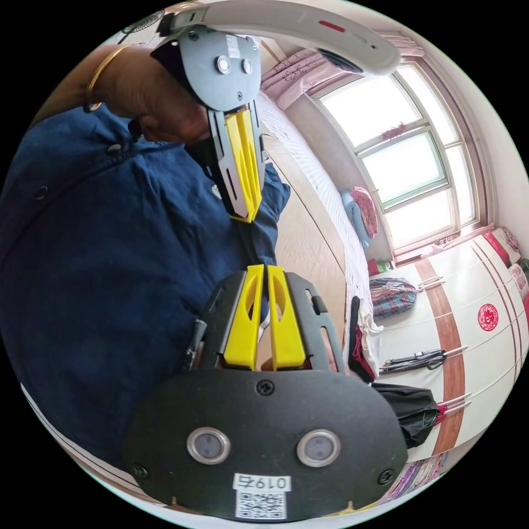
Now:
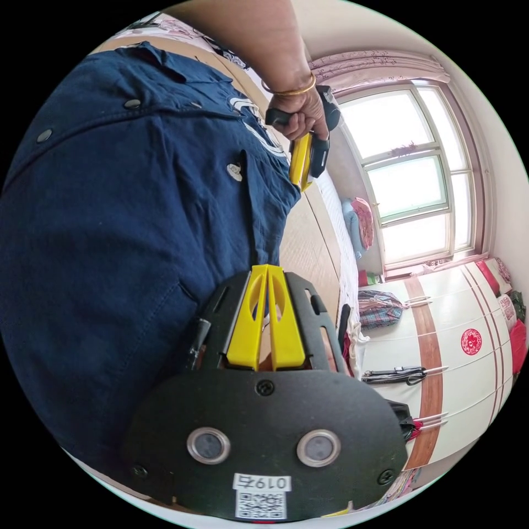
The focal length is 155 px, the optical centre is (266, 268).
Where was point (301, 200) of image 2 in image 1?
[292, 203]
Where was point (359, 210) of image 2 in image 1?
[358, 199]
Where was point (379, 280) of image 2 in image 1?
[390, 267]
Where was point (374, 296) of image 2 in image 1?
[387, 284]
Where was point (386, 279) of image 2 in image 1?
[397, 264]
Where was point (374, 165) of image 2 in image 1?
[367, 151]
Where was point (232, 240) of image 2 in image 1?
[224, 256]
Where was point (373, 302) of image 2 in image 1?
[386, 290]
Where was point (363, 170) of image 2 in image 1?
[358, 158]
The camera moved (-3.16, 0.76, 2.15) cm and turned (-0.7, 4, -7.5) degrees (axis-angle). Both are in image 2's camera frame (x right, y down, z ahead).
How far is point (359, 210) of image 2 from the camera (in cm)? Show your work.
Match in image 1: (358, 199)
Lens distortion: too large to triangulate
Depth ~ 184.5 cm
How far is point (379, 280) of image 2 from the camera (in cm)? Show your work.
Match in image 1: (390, 267)
Lens distortion: too large to triangulate
Depth ~ 270.9 cm
